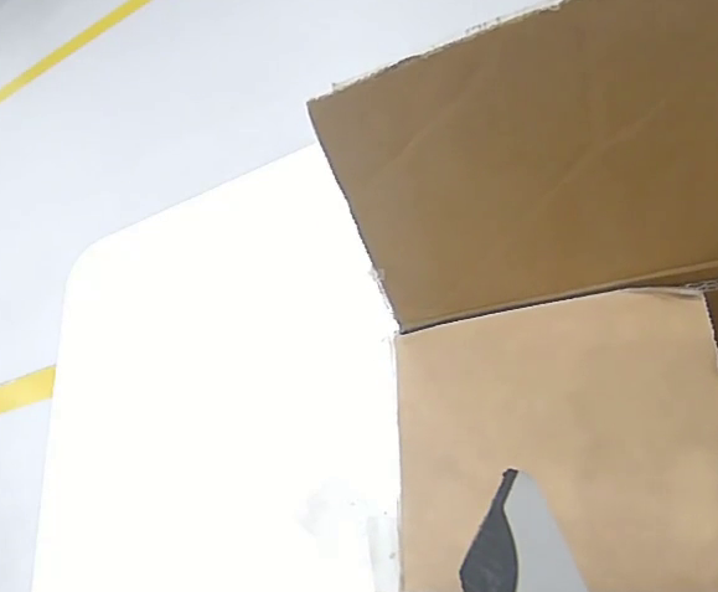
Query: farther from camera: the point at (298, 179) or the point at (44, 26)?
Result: point at (44, 26)
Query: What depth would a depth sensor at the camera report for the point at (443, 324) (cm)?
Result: 30.1
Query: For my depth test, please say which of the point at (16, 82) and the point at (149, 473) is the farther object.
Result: point at (16, 82)
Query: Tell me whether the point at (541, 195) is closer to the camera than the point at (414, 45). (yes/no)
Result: Yes.
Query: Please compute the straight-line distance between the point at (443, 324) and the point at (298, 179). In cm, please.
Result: 35.0
